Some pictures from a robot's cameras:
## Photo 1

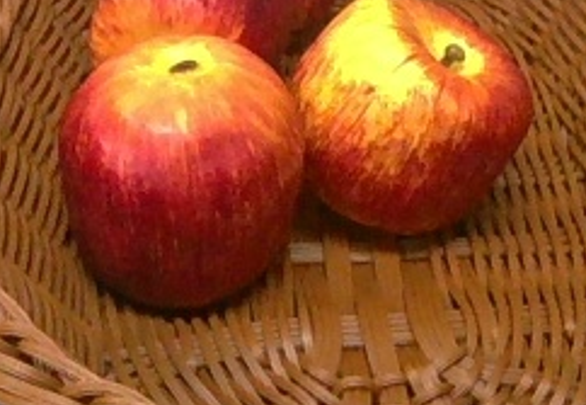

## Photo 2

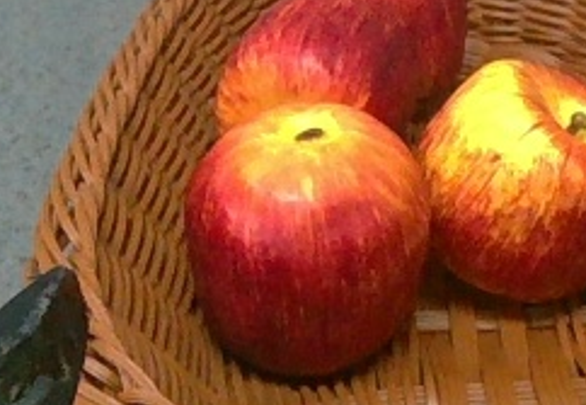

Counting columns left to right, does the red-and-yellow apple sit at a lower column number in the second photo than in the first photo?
no
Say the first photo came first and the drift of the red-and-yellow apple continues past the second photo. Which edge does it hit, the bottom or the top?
the bottom
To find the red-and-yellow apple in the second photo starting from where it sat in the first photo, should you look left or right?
right
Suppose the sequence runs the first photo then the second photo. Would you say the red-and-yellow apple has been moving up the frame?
no
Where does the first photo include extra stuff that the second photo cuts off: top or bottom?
bottom
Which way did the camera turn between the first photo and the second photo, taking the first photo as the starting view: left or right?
left
